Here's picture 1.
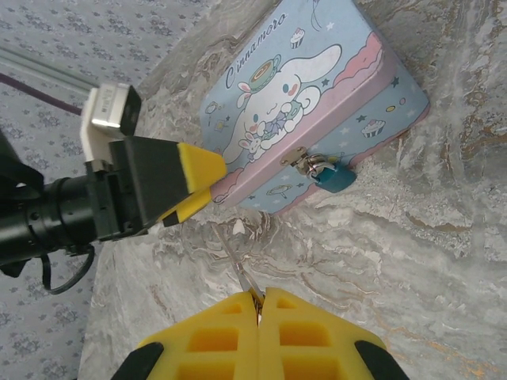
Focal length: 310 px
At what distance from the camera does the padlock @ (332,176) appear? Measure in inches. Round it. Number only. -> 9
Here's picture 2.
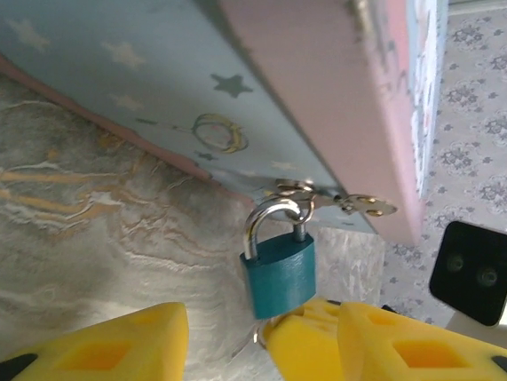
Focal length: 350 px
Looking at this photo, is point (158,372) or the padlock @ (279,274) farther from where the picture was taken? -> padlock @ (279,274)
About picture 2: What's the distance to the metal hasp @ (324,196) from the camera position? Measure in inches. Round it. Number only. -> 5
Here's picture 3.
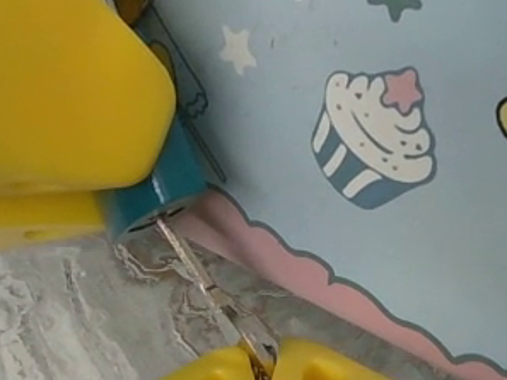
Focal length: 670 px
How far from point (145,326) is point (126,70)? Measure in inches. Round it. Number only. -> 5
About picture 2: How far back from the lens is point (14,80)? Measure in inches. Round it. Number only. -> 3
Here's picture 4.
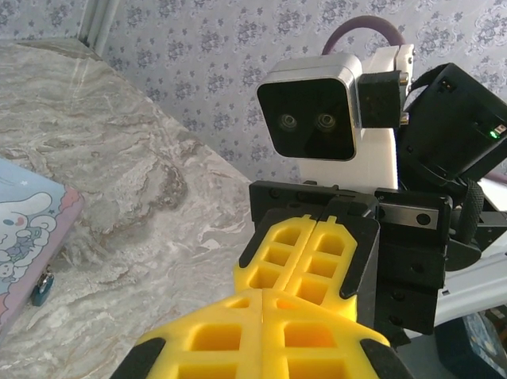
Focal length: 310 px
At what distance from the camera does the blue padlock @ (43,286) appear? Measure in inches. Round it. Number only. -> 12
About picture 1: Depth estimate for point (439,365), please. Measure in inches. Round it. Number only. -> 7
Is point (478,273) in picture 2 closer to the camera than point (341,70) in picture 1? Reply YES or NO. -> YES
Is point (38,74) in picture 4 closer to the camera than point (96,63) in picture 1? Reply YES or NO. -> YES
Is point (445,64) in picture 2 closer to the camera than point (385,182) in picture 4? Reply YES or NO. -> NO
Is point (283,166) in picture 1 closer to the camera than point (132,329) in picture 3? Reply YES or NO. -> NO
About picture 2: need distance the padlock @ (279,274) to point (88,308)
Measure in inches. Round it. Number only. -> 2
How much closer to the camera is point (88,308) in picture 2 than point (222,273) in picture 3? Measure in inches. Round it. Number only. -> 4
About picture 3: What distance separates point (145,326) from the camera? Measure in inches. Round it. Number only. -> 8
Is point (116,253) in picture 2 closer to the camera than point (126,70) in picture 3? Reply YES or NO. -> NO
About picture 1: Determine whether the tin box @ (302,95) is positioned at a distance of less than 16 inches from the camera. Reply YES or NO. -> YES
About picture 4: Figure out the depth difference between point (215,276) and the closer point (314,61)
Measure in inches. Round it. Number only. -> 14
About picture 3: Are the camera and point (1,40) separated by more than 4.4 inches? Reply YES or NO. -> NO
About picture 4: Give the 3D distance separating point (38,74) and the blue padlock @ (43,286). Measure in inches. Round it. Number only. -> 16
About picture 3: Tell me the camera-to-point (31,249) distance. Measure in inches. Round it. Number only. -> 8
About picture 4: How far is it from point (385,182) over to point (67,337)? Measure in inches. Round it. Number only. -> 14
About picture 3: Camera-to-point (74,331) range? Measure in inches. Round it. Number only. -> 8
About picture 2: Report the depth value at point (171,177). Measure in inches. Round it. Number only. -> 5
